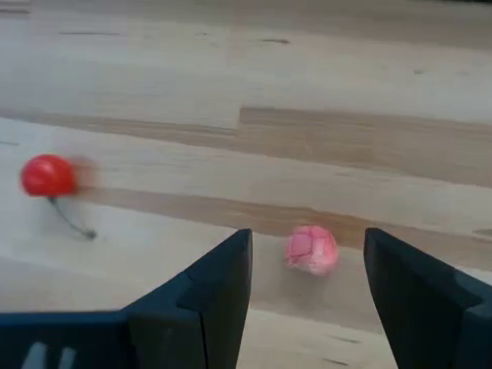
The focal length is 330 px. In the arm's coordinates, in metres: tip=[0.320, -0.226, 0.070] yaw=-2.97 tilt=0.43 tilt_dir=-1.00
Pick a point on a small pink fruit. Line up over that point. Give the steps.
Small pink fruit: at (312, 249)
Where the gripper would land: (322, 225)
Offset right in the image ~ -0.004 m
Offset up in the image ~ -0.011 m
Image right, in the arm's axes = (cos(yaw), sin(yaw)) = (cos(-2.97), sin(-2.97)) = (-0.985, -0.171)
Image up, in the arm's axes = (-sin(yaw), cos(yaw)) = (0.171, -0.985)
Move = offset right * image right + offset up * image up = -0.004 * (-0.985, -0.171) + (-0.011) * (0.171, -0.985) = (0.002, 0.012) m
Target = tip + move = (0.320, -0.226) + (0.002, 0.012) = (0.322, -0.214) m
Distance to move = sqrt(0.002**2 + 0.012**2) = 0.012 m
Already lined up (within 0.02 m)? 0.012 < 0.02, so yes
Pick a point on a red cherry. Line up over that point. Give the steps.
Red cherry: at (47, 175)
Where the gripper would land: (322, 225)
Offset right in the image ~ -0.159 m
Offset up in the image ~ 0.027 m
Image right, in the arm's axes = (cos(yaw), sin(yaw)) = (cos(-2.97), sin(-2.97)) = (-0.985, -0.171)
Image up, in the arm's axes = (-sin(yaw), cos(yaw)) = (0.171, -0.985)
Move = offset right * image right + offset up * image up = -0.159 * (-0.985, -0.171) + 0.027 * (0.171, -0.985) = (0.161, 0.001) m
Target = tip + move = (0.320, -0.226) + (0.161, 0.001) = (0.481, -0.225) m
Distance to move = sqrt(0.161**2 + 0.001**2) = 0.161 m
Already lined up (within 0.02 m)? 0.161 >= 0.02, so no
